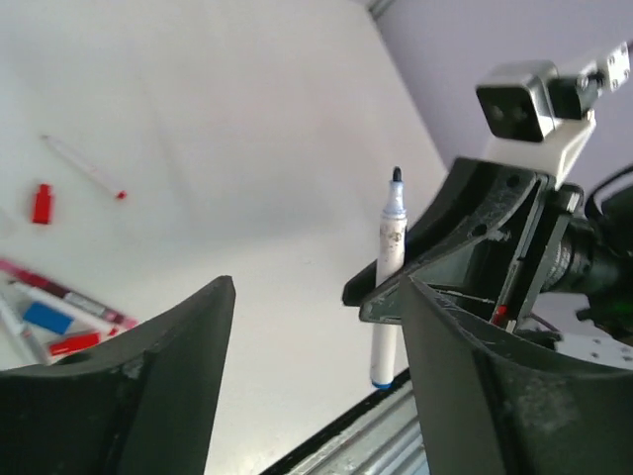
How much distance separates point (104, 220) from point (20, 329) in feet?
0.367

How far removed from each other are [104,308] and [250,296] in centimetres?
14.3

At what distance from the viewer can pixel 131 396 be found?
0.069m

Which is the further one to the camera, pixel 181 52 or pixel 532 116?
pixel 181 52

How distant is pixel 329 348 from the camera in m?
0.453

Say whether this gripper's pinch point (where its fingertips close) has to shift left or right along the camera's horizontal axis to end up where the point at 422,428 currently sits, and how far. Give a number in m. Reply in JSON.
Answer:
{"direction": "right", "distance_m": 0.033}

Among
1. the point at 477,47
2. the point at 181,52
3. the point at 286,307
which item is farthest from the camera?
the point at 477,47

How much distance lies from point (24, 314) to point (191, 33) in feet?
1.300

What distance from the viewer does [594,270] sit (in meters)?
0.251

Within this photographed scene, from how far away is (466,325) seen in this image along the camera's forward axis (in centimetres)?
9.5

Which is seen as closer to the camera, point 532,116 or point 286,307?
point 532,116

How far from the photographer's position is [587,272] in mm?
249

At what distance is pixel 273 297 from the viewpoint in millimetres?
432

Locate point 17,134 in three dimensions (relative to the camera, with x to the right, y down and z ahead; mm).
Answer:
(-265, -91, 334)

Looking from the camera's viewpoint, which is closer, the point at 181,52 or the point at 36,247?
the point at 36,247

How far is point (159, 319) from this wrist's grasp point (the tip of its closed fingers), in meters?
0.063

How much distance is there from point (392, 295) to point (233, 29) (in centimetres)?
51.4

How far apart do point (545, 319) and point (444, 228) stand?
67.6 centimetres

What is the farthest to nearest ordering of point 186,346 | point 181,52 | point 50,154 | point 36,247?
point 181,52
point 50,154
point 36,247
point 186,346

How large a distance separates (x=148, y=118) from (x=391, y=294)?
34.8 cm

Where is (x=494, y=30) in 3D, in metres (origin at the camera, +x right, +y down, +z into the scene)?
(0.338, -0.403, 0.737)

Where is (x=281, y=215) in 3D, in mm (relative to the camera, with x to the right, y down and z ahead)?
(-48, -29, 483)

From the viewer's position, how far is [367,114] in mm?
690

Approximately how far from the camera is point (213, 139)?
461 mm

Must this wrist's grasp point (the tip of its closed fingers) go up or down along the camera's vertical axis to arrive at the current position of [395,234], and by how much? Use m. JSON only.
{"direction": "up", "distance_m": 0.021}

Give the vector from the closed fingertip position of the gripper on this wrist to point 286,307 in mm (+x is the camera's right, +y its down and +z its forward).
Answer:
(-35, 60, 288)

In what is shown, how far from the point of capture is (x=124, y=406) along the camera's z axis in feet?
0.218
